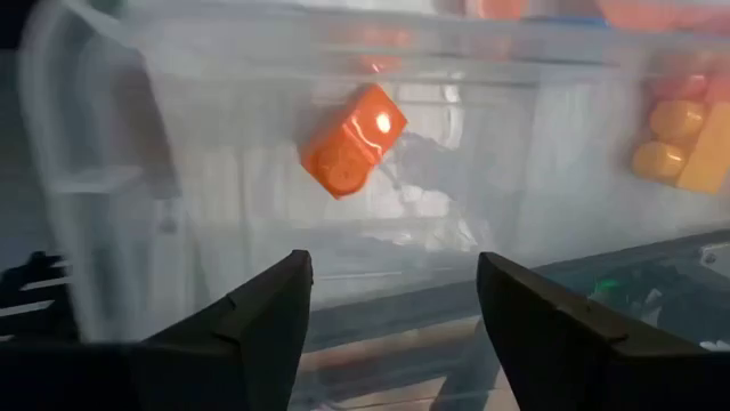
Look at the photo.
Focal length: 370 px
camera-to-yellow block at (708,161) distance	270 millimeters.
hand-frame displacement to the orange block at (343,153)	21 millimeters left, 13 millimeters up and 96 millimeters forward.
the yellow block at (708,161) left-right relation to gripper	Right.
